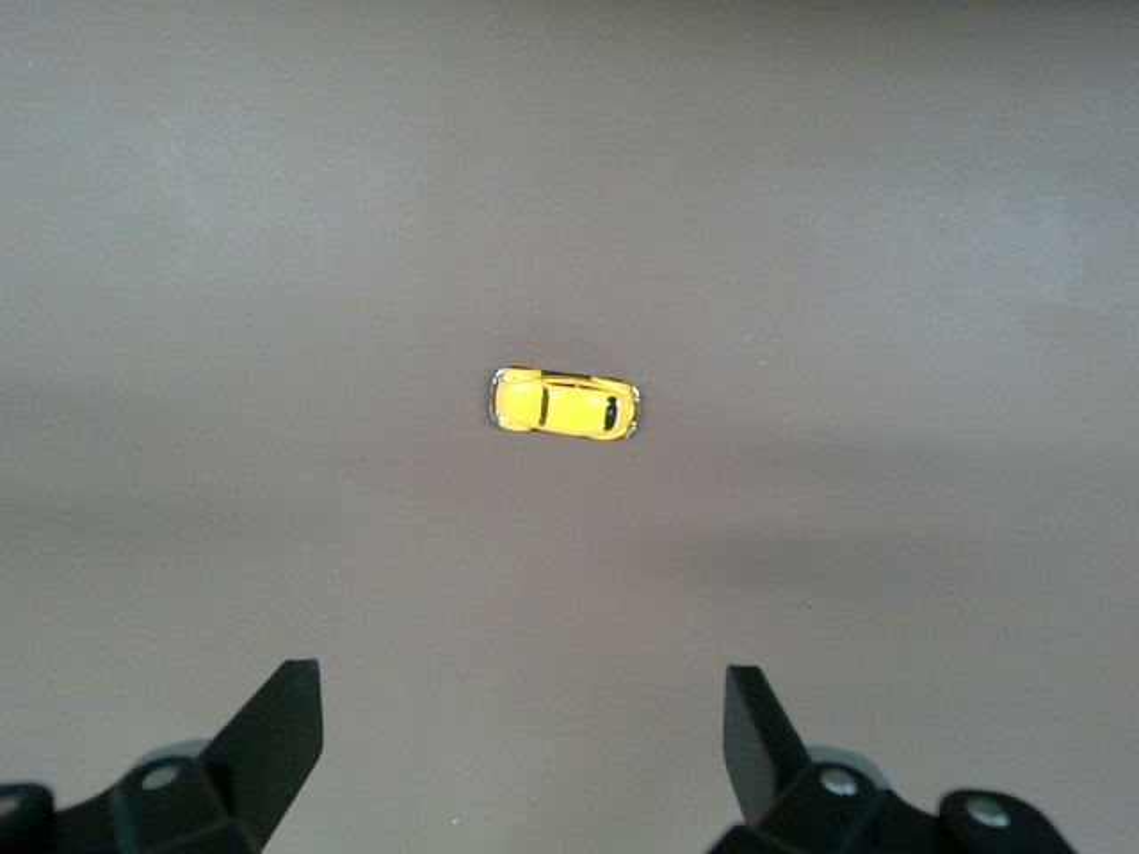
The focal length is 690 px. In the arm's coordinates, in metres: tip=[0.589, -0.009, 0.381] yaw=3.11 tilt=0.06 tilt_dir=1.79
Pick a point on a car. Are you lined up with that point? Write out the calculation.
Car: pixel (563, 404)
Going straight down, the gripper lands at: (547, 428)
Offset right in the image ≈ 0.011 m
Offset up in the image ≈ 0.017 m
Image right, in the arm's axes = (cos(yaw), sin(yaw)) = (cos(3.11), sin(3.11)) = (-1.000, 0.032)
Image up, in the arm's axes = (-sin(yaw), cos(yaw)) = (-0.032, -1.000)
Move = offset right × image right + offset up × image up = 0.011 × (-1.000, 0.032) + 0.017 × (-0.032, -1.000) = (-0.012, -0.017) m
Target = tip + move = (0.589, -0.009) + (-0.012, -0.017) = (0.577, -0.026) m
Length of the move = √((-0.012)² + (-0.017)²) = 0.021 m
Lined up (within 0.02 m)? 0.021 ≥ 0.02, so no
